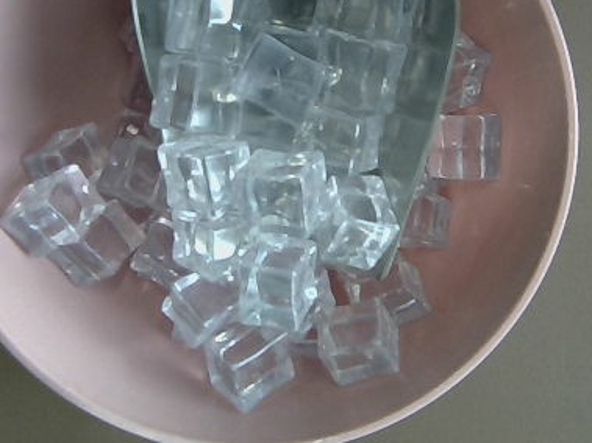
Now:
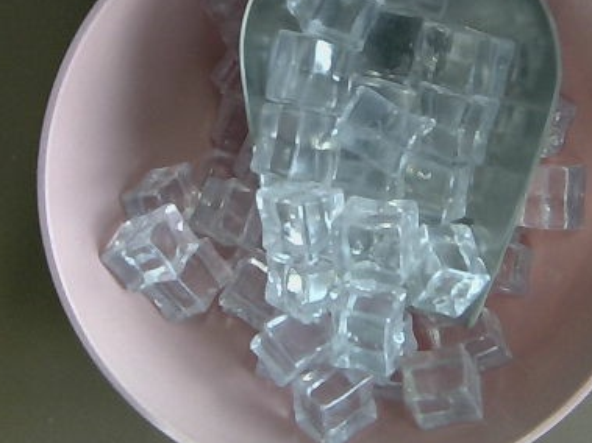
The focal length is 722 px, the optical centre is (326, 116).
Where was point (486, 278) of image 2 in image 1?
[396, 228]
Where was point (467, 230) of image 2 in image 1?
[379, 181]
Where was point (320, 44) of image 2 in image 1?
out of view
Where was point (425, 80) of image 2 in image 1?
[330, 27]
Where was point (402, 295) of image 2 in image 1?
[311, 249]
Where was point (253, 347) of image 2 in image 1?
[165, 309]
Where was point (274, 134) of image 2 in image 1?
[173, 87]
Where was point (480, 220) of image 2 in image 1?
[390, 171]
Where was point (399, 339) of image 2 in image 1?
[311, 294]
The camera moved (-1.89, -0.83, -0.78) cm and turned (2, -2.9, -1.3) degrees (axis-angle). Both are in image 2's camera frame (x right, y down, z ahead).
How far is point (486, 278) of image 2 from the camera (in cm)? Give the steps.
In image 1: (396, 228)
Lens distortion: small
Corrected for the turn = (396, 228) rotated by (-2, 2.9, 1.3) degrees = (431, 257)
Disparity in x = 431 - 486 = -55 px
Pixels from centre = 431 - 326 = 105 px
Depth = (focal length * move right - pixels from centre * move ahead) / disparity = (722 * (-1.89) - 105 * (-0.78)) / (-55) = (-1364.58 - (-81.9)) / (-55) = -1282.68 / (-55) = 23.3 cm
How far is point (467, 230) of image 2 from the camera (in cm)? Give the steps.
In image 1: (379, 181)
Lens distortion: small
Corrected for the turn = (379, 181) rotated by (-2, 2.9, 1.3) degrees = (414, 209)
Disparity in x = 414 - 467 = -53 px
Pixels from centre = 414 - 326 = 88 px
Depth = (focal length * move right - pixels from centre * move ahead) / disparity = (722 * (-1.89) - 88 * (-0.78)) / (-53) = (-1364.58 - (-68.64)) / (-53) = -1295.94 / (-53) = 24.5 cm
